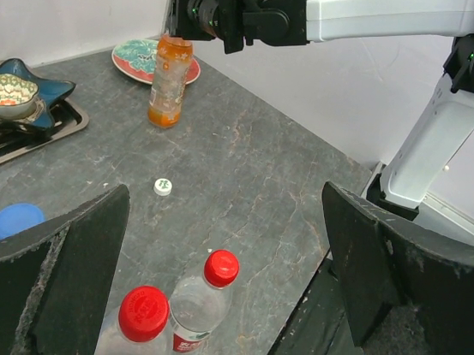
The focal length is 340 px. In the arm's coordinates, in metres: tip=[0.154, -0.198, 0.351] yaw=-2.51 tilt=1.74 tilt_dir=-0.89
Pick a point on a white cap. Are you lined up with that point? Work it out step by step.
White cap: at (162, 186)
Going straight down, the gripper lands at: (166, 333)
Error right in the picture ≈ -0.023 m
Error up in the picture ≈ 0.298 m
Picture right, in the arm's axes = (cos(yaw), sin(yaw)) = (cos(-2.51), sin(-2.51)) = (-0.807, -0.590)
Picture up, in the arm's axes = (-sin(yaw), cos(yaw)) = (0.590, -0.807)
Move = error right × picture right + error up × picture up = -0.023 × (-0.807, -0.590) + 0.298 × (0.590, -0.807) = (0.194, -0.227) m
Goal = tip + move = (0.154, -0.198) + (0.194, -0.227) = (0.348, -0.425) m
Length of the move = √(0.194² + (-0.227)²) = 0.299 m
Lined up (within 0.02 m)? 0.299 ≥ 0.02, so no
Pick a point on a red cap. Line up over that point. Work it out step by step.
Red cap: at (143, 314)
Going straight down, the gripper lands at: (166, 333)
Error right in the picture ≈ -0.022 m
Error up in the picture ≈ -0.008 m (measured parallel to the ground, though from here the point appears above the landing spot)
Picture right, in the arm's axes = (cos(yaw), sin(yaw)) = (cos(-2.51), sin(-2.51)) = (-0.807, -0.590)
Picture up, in the arm's axes = (-sin(yaw), cos(yaw)) = (0.590, -0.807)
Move = error right × picture right + error up × picture up = -0.022 × (-0.807, -0.590) + (-0.008) × (0.590, -0.807) = (0.013, 0.019) m
Goal = tip + move = (0.154, -0.198) + (0.013, 0.019) = (0.167, -0.179) m
Length of the move = √(0.013² + 0.019²) = 0.023 m
Lined up before moving (within 0.02 m)? 0.023 ≥ 0.02, so no
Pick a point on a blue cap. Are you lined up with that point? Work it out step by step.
Blue cap: at (15, 218)
Going straight down, the gripper lands at: (166, 333)
Error right in the picture ≈ -0.124 m
Error up in the picture ≈ 0.049 m
Picture right, in the arm's axes = (cos(yaw), sin(yaw)) = (cos(-2.51), sin(-2.51)) = (-0.807, -0.590)
Picture up, in the arm's axes = (-sin(yaw), cos(yaw)) = (0.590, -0.807)
Move = error right × picture right + error up × picture up = -0.124 × (-0.807, -0.590) + 0.049 × (0.590, -0.807) = (0.129, 0.034) m
Goal = tip + move = (0.154, -0.198) + (0.129, 0.034) = (0.283, -0.164) m
Length of the move = √(0.129² + 0.034²) = 0.133 m
Lined up (within 0.02 m)? 0.133 ≥ 0.02, so no
